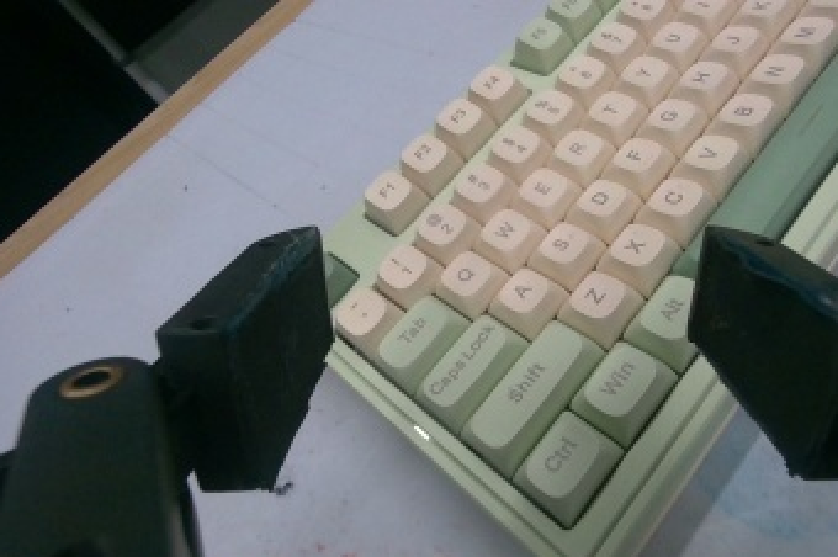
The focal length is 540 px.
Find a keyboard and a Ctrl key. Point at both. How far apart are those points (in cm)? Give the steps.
Keyboard: pixel (666, 117), depth: about 16.9 cm
Ctrl key: pixel (575, 457), depth: about 12.5 cm
Gap across the image: about 10.1 cm
Depth gap = 16.9 - 12.5 = 4.4 cm
Distance = sqrt(gap across the image^2 + depth gap^2) = sqrt(10.1^2 + 4.4^2) = 11.0 cm
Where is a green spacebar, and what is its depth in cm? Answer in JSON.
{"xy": [767, 198], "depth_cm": 14.4}
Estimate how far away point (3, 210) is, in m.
1.37
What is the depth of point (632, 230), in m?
0.15
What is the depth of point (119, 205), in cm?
32.3
